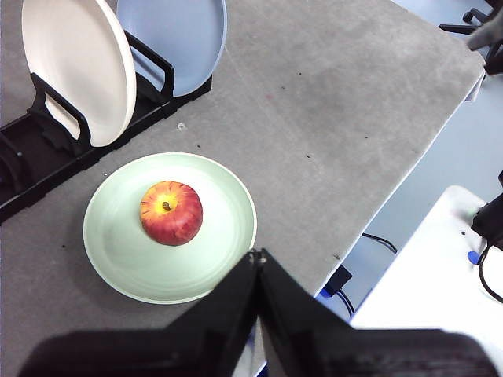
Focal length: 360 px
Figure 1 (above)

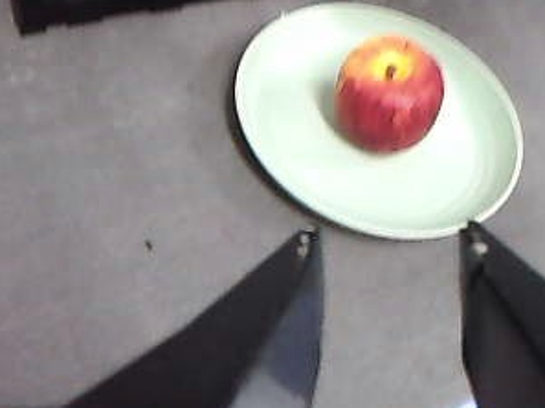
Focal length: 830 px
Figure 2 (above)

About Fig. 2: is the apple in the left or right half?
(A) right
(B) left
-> A
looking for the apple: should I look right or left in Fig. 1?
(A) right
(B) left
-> B
